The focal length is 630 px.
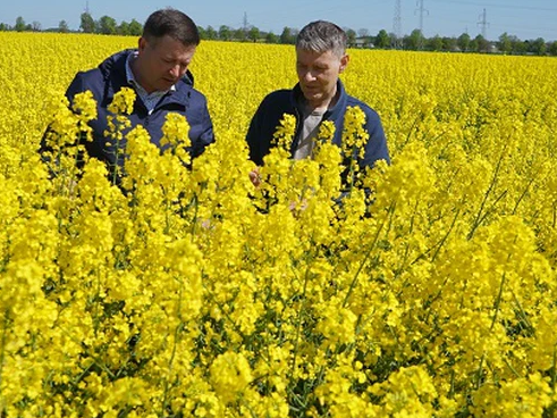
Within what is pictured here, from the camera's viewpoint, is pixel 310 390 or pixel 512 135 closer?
pixel 310 390

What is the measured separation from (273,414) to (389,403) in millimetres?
381

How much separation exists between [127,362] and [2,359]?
857 millimetres

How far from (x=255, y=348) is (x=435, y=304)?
1.00 m

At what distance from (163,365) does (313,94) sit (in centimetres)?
314

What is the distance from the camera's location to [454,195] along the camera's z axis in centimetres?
467

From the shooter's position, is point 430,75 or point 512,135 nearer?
point 512,135

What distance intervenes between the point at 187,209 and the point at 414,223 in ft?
5.41

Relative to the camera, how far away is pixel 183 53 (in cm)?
458

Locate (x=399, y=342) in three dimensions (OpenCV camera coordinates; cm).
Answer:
(56, 61, 301)

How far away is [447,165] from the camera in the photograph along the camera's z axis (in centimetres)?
606

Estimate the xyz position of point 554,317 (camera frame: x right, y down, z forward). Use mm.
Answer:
(1013, 394, 2398)

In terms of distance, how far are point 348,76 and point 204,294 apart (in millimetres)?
15995

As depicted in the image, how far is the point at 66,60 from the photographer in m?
19.5

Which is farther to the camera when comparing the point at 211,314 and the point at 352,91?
the point at 352,91

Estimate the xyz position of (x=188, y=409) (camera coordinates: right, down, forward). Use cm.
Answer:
(-32, 71, 229)

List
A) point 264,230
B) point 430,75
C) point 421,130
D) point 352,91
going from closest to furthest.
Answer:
point 264,230 < point 421,130 < point 352,91 < point 430,75

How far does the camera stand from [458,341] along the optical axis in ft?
10.3

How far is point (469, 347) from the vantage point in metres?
2.69

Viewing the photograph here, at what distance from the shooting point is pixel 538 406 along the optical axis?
2082 millimetres

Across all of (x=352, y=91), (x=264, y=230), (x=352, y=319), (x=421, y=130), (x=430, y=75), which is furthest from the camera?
(x=430, y=75)

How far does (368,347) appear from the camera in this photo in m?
2.99

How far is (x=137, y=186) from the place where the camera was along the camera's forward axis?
3132 mm
